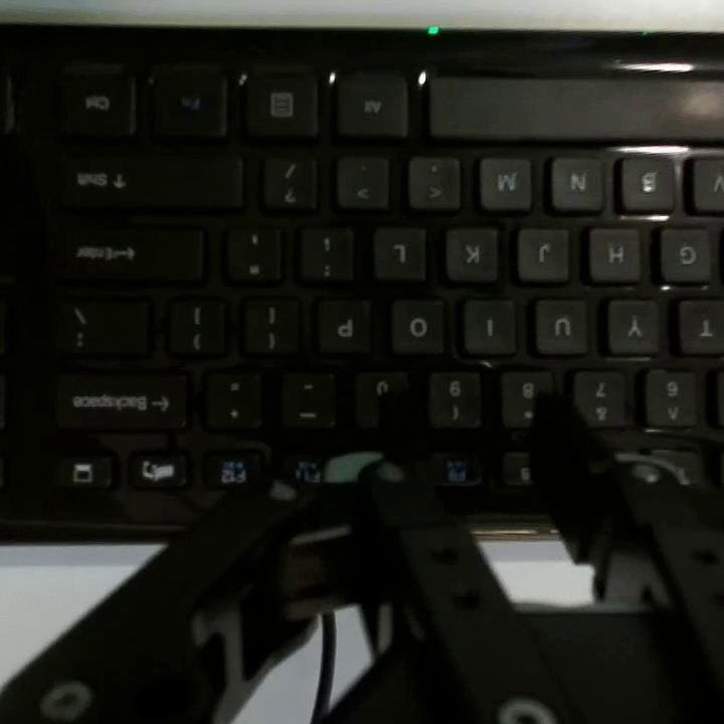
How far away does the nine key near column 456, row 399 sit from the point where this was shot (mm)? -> 191 millimetres
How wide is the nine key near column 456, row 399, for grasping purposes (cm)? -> 1.4 centimetres
